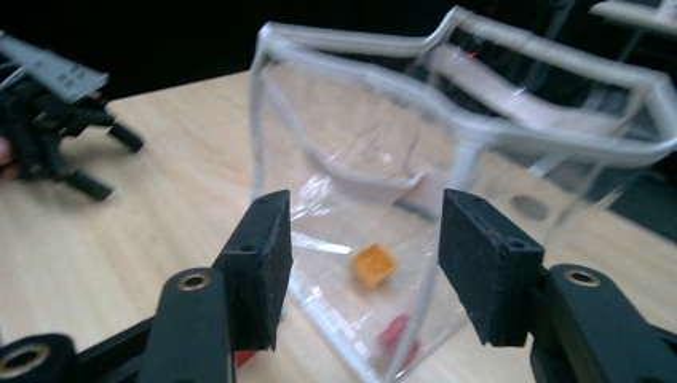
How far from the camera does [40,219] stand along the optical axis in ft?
1.152

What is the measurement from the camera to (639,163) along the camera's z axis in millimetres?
168

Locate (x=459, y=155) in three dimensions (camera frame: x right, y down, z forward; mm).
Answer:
(55, -16, 156)

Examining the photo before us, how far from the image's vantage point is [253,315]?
71 mm

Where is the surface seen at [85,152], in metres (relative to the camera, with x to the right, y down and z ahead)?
(-0.323, -0.050, 0.440)

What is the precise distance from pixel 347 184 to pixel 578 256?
342 millimetres

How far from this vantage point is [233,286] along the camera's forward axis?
0.228ft

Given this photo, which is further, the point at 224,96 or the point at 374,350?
the point at 224,96

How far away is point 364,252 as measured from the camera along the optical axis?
0.335 metres

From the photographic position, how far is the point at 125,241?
34.3cm

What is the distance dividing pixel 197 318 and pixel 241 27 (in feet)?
5.283

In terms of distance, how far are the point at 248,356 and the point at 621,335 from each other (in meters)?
0.263

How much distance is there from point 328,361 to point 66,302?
0.225 metres

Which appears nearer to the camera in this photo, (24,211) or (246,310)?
(246,310)

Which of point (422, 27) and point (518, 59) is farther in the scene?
point (422, 27)

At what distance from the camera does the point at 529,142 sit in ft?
0.500

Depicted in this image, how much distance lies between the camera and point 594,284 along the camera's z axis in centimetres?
6.3
